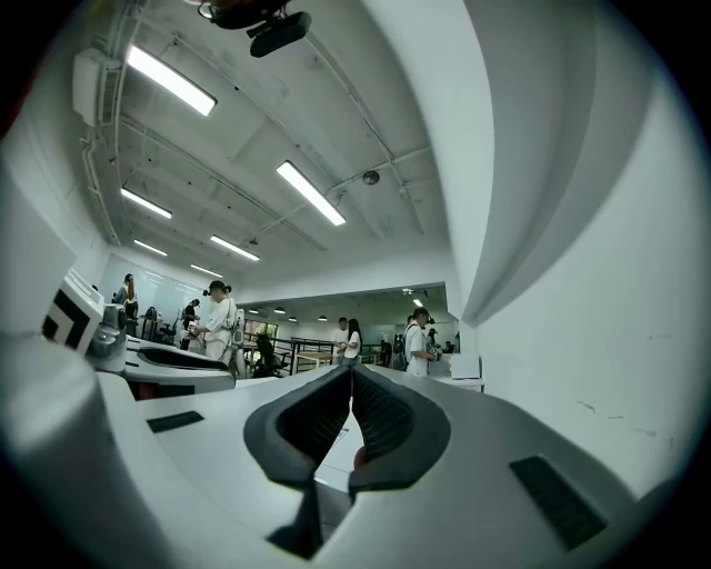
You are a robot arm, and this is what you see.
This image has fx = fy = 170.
Operator: Camera-to-surface at x=451, y=378 range?
Robot: 153cm
Operator: So how far away from us is the surface at x=354, y=278 in this picture?
Robot: 347cm
Operator: Range to the surface at x=260, y=343?
Robot: 316cm
Operator: Which one's nearer, the surface at x=413, y=279 or the surface at x=290, y=370?
Robot: the surface at x=413, y=279
Operator: What's the z-distance of the surface at x=381, y=221 from the camera?
Robot: 294cm
Operator: Could you estimate how far the surface at x=499, y=360 is from the camera?
Robot: 84cm
Operator: Give me the direct distance from the surface at x=354, y=278 to the surface at x=413, y=279.
Robot: 121cm
